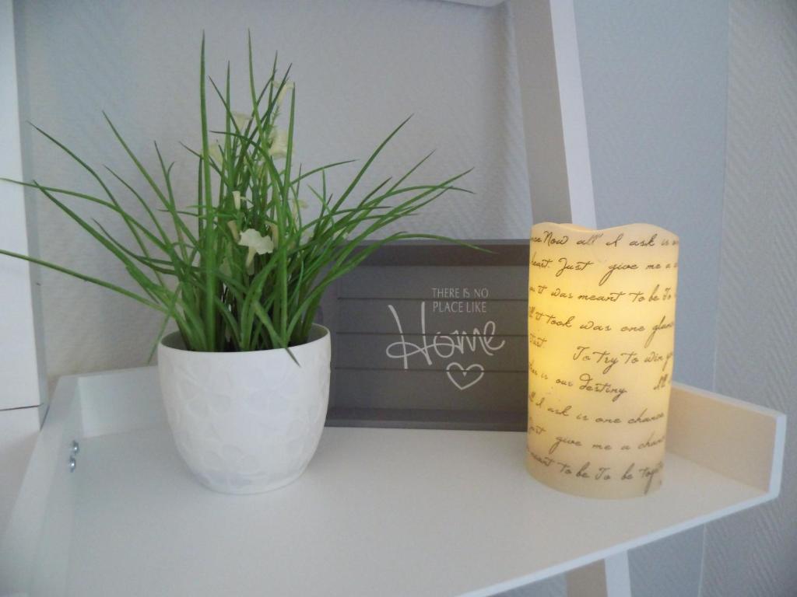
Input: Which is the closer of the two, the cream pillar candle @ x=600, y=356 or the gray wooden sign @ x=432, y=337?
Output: the cream pillar candle
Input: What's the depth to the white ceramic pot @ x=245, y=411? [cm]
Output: about 42.4 centimetres
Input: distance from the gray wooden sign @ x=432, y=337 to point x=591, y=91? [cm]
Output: about 29.4 centimetres
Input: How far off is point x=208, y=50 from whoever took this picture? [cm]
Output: about 57.0 centimetres
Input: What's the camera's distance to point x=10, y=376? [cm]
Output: about 44.3 centimetres
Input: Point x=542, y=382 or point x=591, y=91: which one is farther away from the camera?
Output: point x=591, y=91
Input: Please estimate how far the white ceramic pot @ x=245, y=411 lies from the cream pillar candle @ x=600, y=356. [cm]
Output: about 20.4 centimetres
